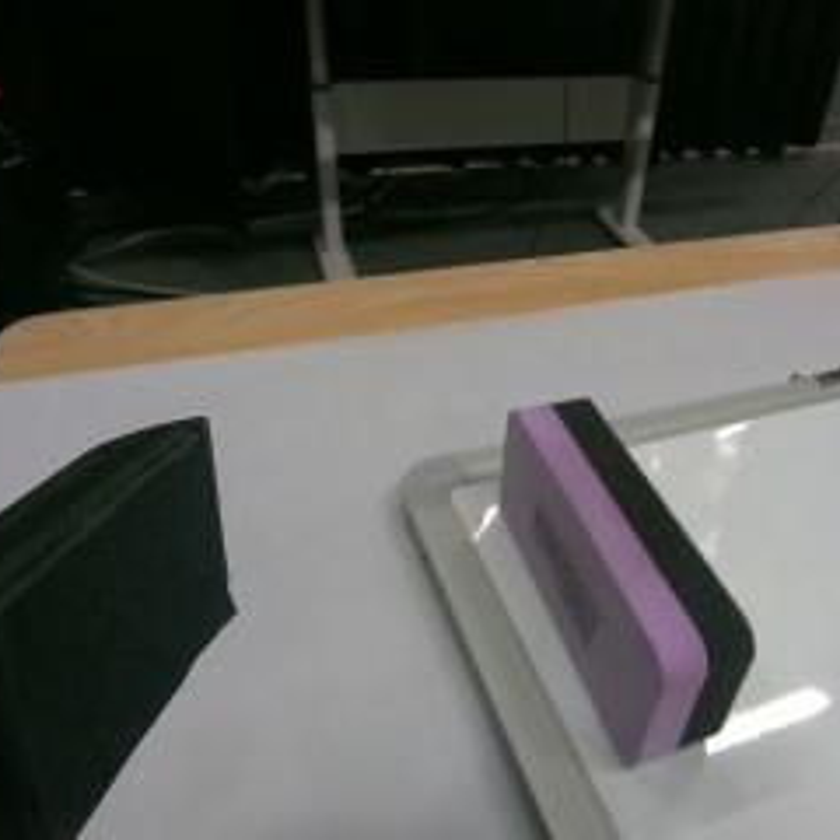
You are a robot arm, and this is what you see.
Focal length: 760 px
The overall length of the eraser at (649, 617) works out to 11 cm.
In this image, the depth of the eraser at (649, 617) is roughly 19 cm.
